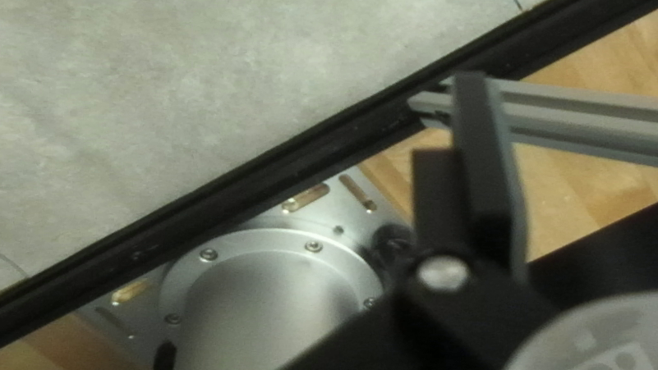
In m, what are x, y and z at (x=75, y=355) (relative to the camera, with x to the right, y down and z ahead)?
(-0.145, 0.097, 0.546)

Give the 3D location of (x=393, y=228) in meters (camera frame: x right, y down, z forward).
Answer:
(0.036, 0.023, 0.480)

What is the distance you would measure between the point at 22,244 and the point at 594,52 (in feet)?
1.017

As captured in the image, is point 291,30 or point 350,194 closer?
point 291,30

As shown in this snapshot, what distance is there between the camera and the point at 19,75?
420mm

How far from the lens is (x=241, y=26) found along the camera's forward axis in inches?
15.76

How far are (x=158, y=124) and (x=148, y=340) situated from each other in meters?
0.143

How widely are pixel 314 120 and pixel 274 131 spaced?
20 millimetres

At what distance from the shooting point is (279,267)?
473 millimetres

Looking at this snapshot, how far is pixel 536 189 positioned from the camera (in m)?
0.461

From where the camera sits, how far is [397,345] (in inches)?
4.14

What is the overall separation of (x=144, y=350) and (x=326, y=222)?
0.430ft

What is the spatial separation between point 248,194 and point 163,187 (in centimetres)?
4.6

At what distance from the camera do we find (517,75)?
0.390 metres

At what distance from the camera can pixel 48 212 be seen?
47.4cm

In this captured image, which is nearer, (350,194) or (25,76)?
(25,76)

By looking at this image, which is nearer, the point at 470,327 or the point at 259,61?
the point at 470,327

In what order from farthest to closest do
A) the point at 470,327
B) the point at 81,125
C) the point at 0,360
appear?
1. the point at 0,360
2. the point at 81,125
3. the point at 470,327

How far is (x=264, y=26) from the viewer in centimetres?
40.0

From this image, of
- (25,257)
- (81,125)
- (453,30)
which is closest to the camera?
(453,30)

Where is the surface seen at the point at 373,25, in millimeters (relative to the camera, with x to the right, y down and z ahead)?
(20, -73, 398)

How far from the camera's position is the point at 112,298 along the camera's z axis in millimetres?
498

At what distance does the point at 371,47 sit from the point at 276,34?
4.4cm
